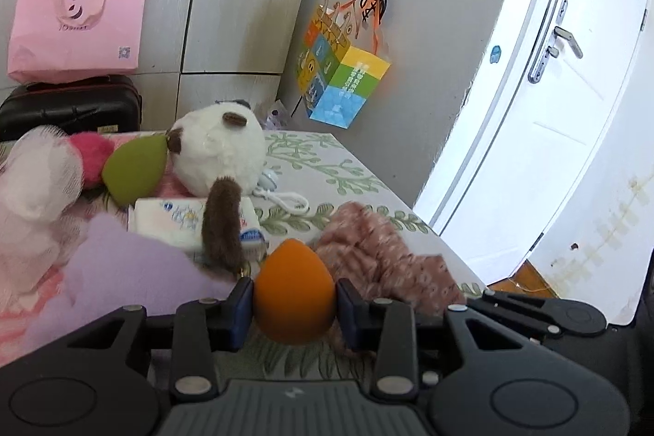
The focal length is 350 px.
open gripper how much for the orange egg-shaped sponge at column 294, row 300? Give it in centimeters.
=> 3.2 cm
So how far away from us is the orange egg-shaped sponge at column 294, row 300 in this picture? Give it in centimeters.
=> 12.7 cm
